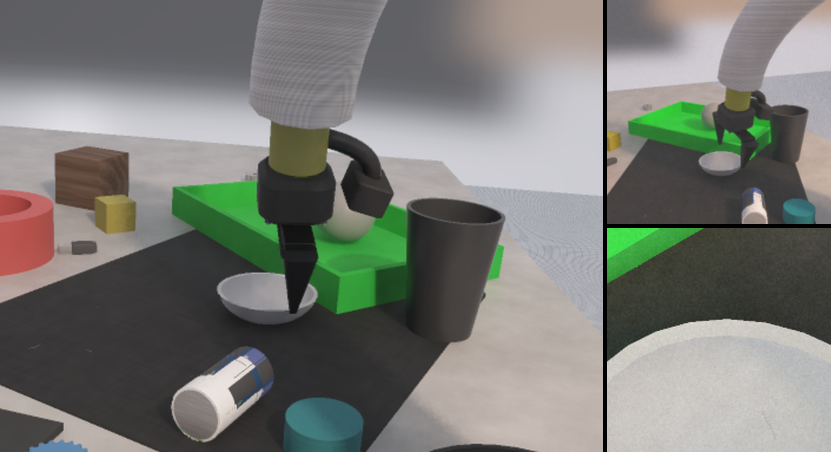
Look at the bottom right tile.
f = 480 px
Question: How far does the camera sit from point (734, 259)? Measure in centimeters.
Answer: roughly 10.4 cm

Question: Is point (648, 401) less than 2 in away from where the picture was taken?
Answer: nope

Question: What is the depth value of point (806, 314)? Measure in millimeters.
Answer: roughly 103 mm

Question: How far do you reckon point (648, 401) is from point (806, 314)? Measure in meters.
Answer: roughly 0.040 m

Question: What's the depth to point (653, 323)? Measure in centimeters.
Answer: roughly 11.4 cm

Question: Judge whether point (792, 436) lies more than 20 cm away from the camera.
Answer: nope

